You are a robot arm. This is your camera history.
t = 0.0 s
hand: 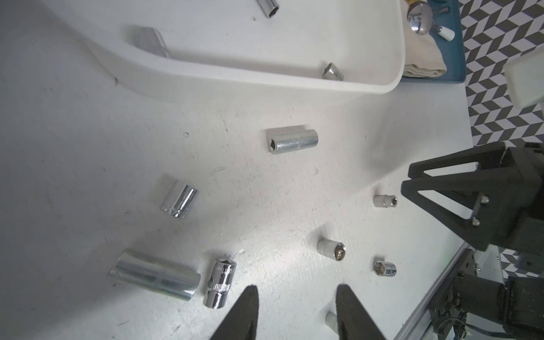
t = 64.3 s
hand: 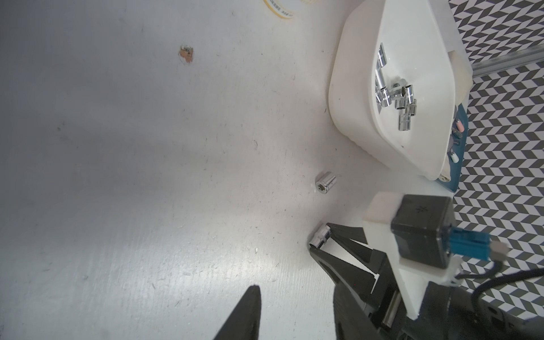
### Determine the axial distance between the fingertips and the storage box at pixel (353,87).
144 mm

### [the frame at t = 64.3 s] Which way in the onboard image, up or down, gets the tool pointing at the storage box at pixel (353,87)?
up

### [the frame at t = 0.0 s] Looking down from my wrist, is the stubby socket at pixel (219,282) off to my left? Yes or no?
yes

